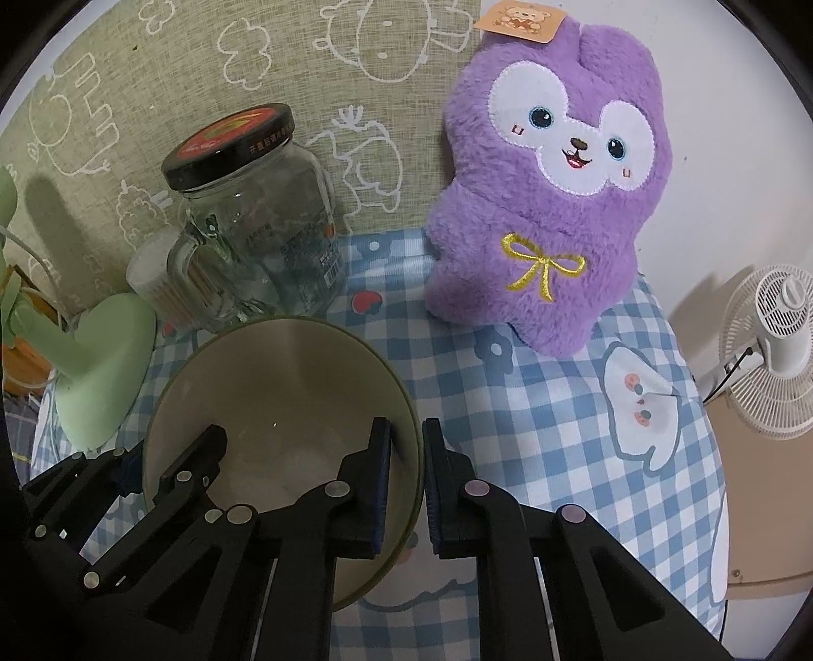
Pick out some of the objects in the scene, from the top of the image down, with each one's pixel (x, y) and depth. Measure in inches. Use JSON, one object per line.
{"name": "purple plush toy", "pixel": [561, 148], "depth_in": 4.2}
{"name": "glass jar", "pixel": [257, 200], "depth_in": 4.8}
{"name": "white cotton swab container", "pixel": [176, 301], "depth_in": 7.4}

